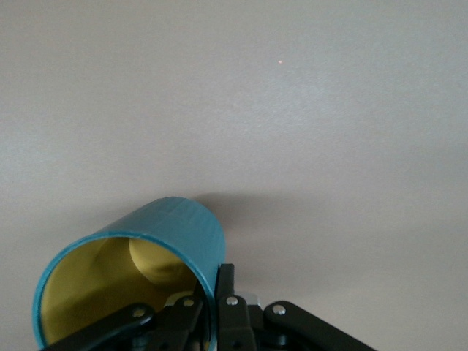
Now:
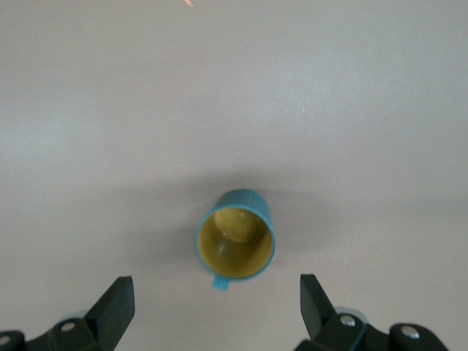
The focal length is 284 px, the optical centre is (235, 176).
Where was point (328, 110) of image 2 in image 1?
[317, 60]
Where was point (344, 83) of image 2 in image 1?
[339, 21]
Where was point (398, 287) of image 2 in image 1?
[434, 334]
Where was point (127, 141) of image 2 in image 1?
[1, 113]
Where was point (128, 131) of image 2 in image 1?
[2, 97]
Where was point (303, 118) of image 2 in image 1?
[280, 74]
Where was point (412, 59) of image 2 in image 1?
out of view
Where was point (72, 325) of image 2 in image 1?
on the gripper
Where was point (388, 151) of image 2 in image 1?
[408, 123]
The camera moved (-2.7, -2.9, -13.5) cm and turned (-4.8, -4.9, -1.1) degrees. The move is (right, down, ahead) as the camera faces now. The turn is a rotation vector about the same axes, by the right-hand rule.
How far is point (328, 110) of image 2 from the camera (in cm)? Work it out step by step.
Same point in image 1: (317, 60)
Lens distortion: small
Without the rotation = (317, 60) rotated by (4.8, 4.9, 1.1) degrees = (351, 29)
Shift in y = 29 - 110 = -81 px
Pixels from centre = 29 - 176 = -147 px
Depth = (focal length * move down - pixels from centre * move ahead) / shift = (284 * (-2.9) - (-147) * (-13.5)) / (-81) = (-823.6 - 1984.5) / (-81) = -2808.1 / (-81) = 34.7 cm
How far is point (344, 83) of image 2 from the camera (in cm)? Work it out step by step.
Same point in image 1: (339, 21)
Lens distortion: small
Without the rotation = (339, 21) rotated by (4.8, 4.9, 1.1) degrees = (377, -16)
Shift in y = -16 - 83 = -99 px
Pixels from centre = -16 - 176 = -192 px
Depth = (focal length * move down - pixels from centre * move ahead) / shift = (284 * (-2.9) - (-192) * (-13.5)) / (-99) = (-823.6 - 2592) / (-99) = -3415.6 / (-99) = 34.5 cm
